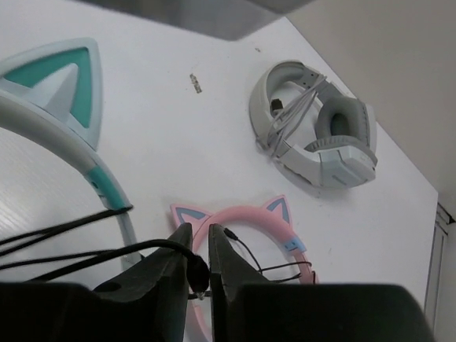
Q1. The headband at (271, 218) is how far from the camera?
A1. 39.8 centimetres

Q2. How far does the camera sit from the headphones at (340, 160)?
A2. 42.1 centimetres

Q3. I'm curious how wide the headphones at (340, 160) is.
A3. 21.0 centimetres

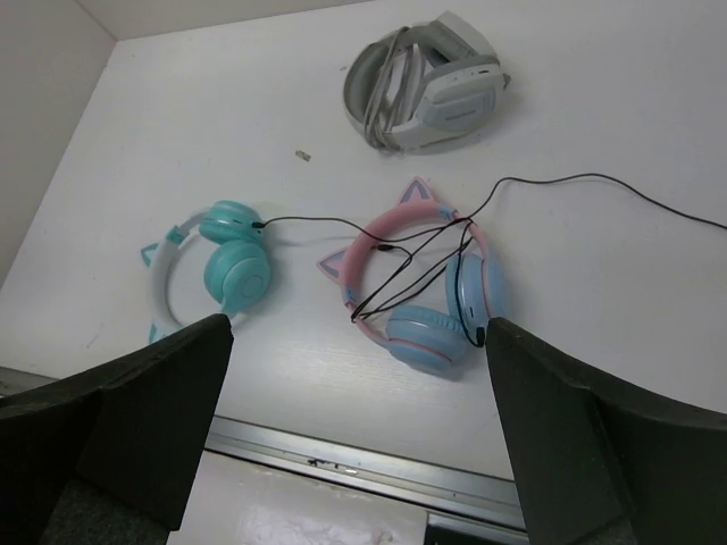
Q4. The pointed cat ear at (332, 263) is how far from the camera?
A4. 55.8 centimetres

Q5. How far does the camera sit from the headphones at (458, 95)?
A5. 52.5 centimetres

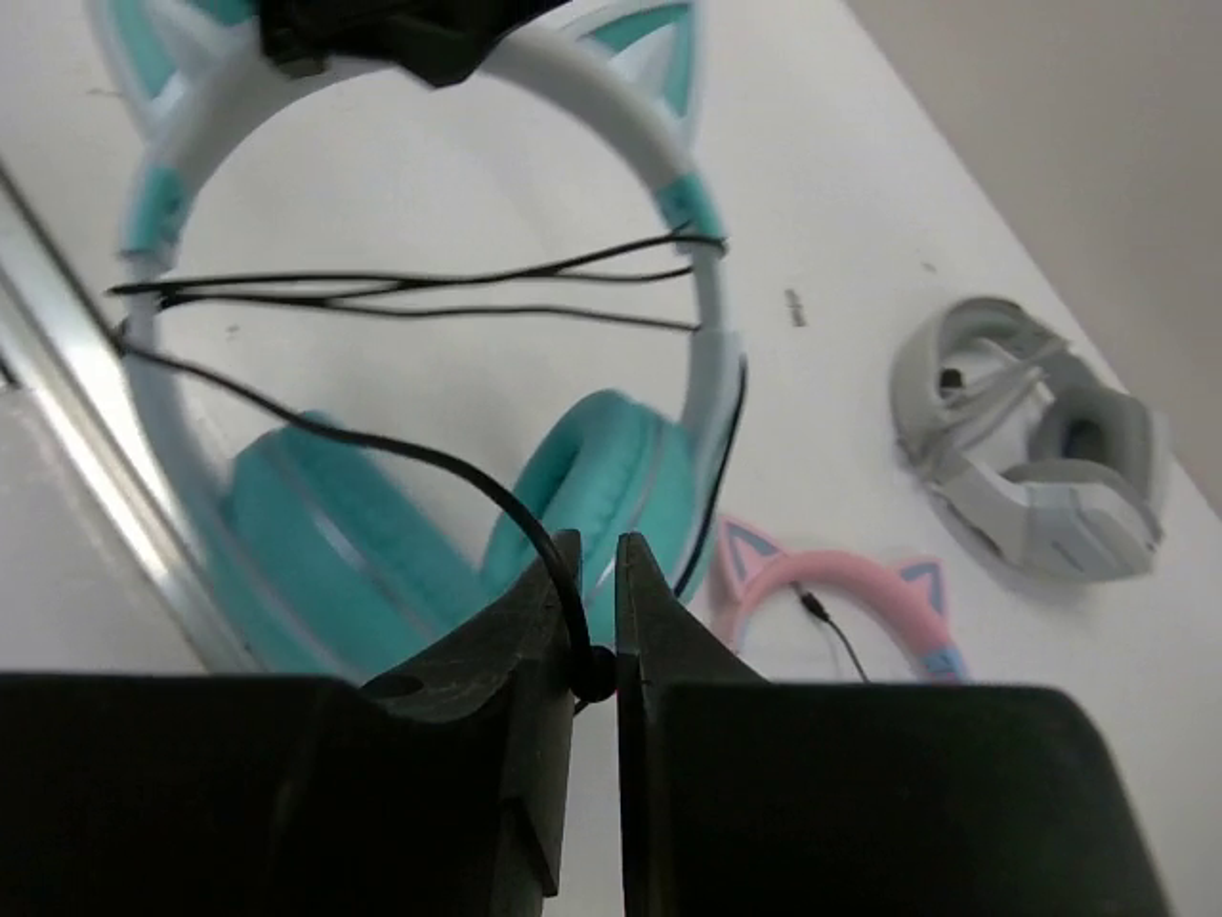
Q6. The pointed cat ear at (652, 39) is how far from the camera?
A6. 23.2 centimetres

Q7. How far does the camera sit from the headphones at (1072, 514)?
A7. 47.6 centimetres

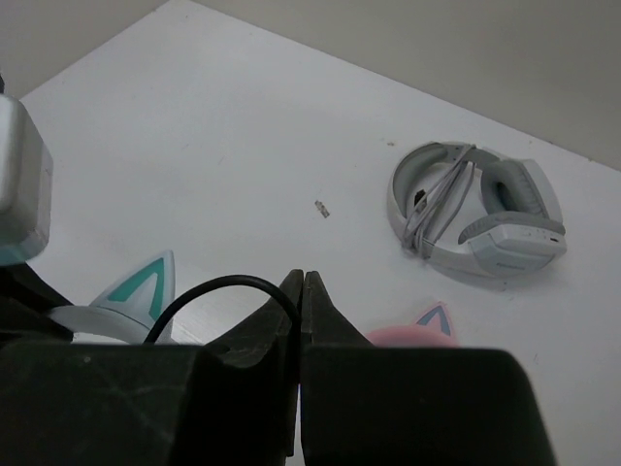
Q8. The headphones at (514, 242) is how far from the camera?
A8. 41.6 centimetres

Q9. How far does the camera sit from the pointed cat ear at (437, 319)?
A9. 43.1 centimetres

